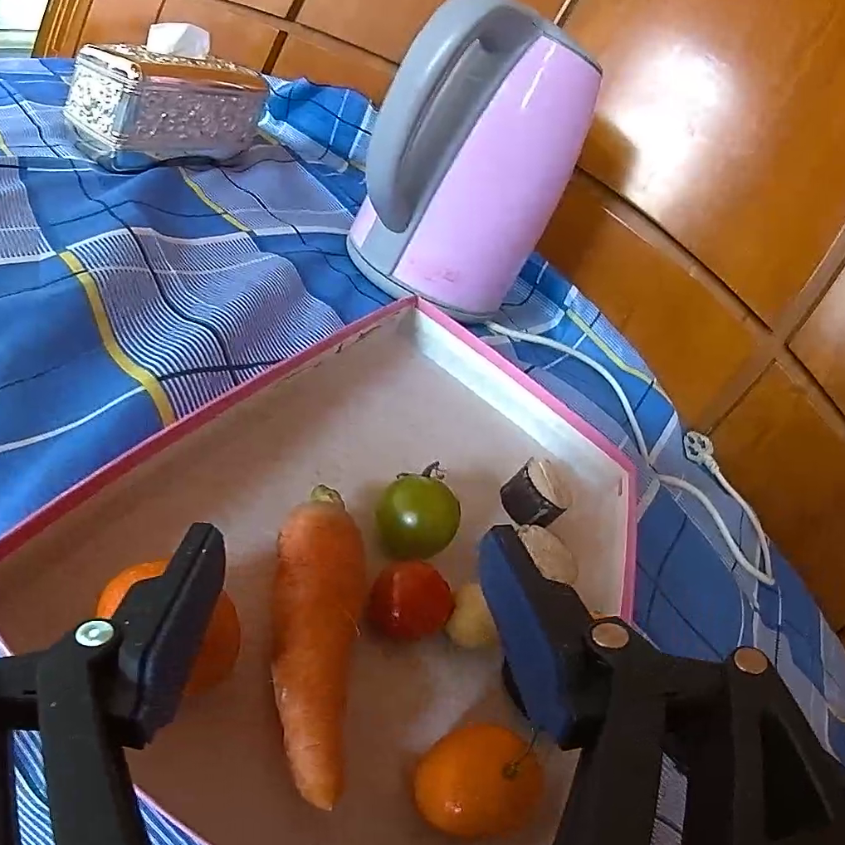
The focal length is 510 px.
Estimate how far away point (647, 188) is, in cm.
44.3
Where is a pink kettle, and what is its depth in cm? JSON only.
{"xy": [485, 116], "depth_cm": 30.2}
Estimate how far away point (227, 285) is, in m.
0.297
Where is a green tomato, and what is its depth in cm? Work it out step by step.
Position in the image: (417, 510)
Endpoints: (403, 474), (432, 555)
Span in pixels = sqrt((432 - 403)**2 + (555 - 474)**2) = 86 px
Physical span ~ 3.4 cm
Depth = focal length * physical span / span in pixels = 510 * 3.4 / 86 = 20.2 cm
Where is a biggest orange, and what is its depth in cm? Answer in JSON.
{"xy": [213, 663], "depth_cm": 11.9}
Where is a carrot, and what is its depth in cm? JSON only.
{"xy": [319, 544], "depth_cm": 15.7}
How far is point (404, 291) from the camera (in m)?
0.381
